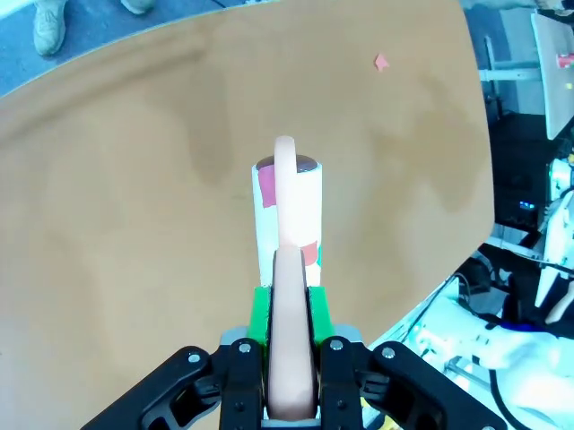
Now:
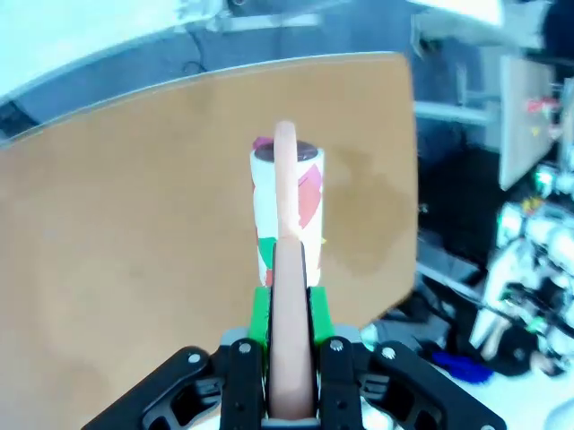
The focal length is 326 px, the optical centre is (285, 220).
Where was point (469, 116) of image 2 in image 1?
[504, 76]
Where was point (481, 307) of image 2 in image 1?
[544, 265]
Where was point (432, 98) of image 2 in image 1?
hidden
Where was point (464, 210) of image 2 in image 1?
[515, 168]
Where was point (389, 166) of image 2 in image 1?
[463, 97]
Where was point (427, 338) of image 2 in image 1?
[487, 310]
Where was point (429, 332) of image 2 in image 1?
[488, 305]
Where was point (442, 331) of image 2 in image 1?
[502, 300]
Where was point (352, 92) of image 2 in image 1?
[424, 23]
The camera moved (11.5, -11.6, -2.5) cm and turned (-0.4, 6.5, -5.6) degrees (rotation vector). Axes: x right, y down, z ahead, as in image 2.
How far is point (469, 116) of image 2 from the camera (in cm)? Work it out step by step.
Match in image 1: (504, 76)
Lens distortion: too large to triangulate
Depth ~ 134.0 cm
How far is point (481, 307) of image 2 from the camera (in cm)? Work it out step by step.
Match in image 1: (544, 265)
Lens distortion: too large to triangulate
Depth ~ 153.2 cm
